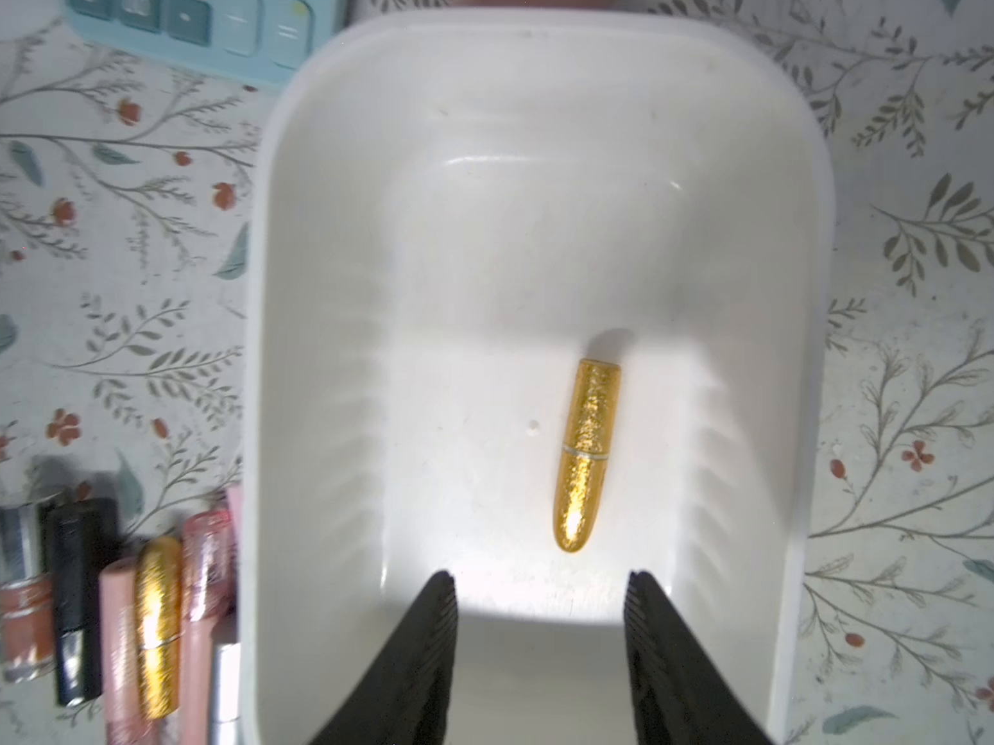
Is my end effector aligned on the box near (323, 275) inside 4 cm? No
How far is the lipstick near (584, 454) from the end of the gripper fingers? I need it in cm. 8.2 cm
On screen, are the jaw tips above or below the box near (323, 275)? Below
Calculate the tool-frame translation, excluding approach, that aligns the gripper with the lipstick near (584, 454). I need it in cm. Right by 1.4 cm and down by 2.5 cm
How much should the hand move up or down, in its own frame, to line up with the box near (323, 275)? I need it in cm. Up by 4.3 cm
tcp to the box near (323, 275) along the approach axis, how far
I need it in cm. 8.3 cm
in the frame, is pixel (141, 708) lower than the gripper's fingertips Yes
